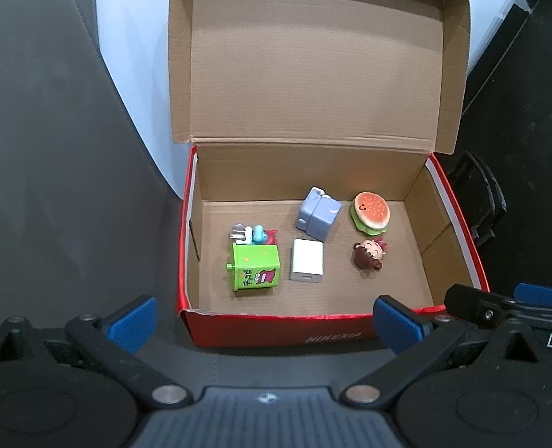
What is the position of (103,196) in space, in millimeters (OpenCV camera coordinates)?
(-146, -23, 249)

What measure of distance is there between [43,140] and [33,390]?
18.4 centimetres

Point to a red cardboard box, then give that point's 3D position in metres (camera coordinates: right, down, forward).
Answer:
[270, 329], at (-0.005, 0.097, 0.292)

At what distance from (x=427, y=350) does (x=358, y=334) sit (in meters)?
0.277

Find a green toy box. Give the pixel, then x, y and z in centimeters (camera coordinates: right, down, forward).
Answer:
(256,273), at (-2.2, 5.4, 35.4)

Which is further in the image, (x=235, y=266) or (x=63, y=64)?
(x=235, y=266)

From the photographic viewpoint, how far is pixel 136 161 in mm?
327

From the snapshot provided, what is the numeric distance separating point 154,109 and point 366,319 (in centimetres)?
39.0

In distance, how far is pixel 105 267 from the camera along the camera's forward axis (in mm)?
241

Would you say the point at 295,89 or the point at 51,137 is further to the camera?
the point at 295,89

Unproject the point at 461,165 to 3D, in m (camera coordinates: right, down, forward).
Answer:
(0.258, -0.079, 0.397)

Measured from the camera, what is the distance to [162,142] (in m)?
0.469

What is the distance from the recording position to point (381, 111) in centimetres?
37.1

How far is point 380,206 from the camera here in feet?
1.427

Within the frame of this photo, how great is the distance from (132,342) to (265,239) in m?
0.306

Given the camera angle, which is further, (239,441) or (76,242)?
(76,242)

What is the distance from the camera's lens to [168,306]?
35.5 centimetres

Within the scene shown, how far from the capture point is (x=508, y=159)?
0.357 meters

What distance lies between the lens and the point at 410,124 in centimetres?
38.1
